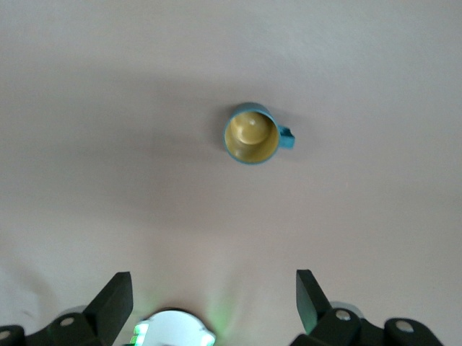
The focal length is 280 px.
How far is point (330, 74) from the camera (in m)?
0.442
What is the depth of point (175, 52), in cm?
44.5
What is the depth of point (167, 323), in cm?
64.6
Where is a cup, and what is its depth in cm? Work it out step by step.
Pixel: (254, 136)
Edge pixels: (235, 159), (273, 118)
Span in the image = √((273 − 235)² + (159 − 118)²) = 56 px
Physical span ≈ 9.7 cm
Distance = focal length × physical span / span in the image = 280 × 9.7 / 56 = 48.5 cm
